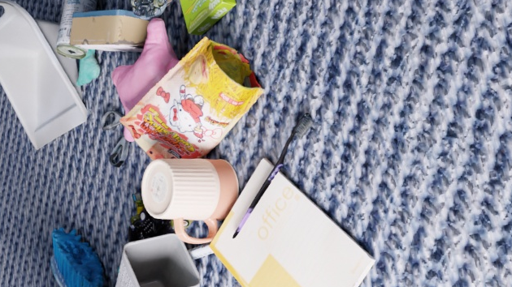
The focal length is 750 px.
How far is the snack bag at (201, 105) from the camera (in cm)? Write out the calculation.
Endpoints: (245, 58), (148, 155)
Actual size: about 19.0 cm
Size in the image = sqrt((245 - 148)^2 + (155 - 58)^2) = 137 px
Depth = focal length * actual size / size in the image = 750 * 19.0 / 137 = 104.0 cm
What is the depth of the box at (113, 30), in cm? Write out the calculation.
Endpoints: (71, 27), (146, 32)
Actual size: about 12.4 cm
Size in the image = sqrt((146 - 71)^2 + (32 - 27)^2) = 75 px
Depth = focal length * actual size / size in the image = 750 * 12.4 / 75 = 124.0 cm
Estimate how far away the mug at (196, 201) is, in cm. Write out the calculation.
Endpoints: (141, 195), (238, 195)
Actual size: about 12.9 cm
Size in the image = 238 - 141 = 97 px
Depth = focal length * actual size / size in the image = 750 * 12.9 / 97 = 99.7 cm
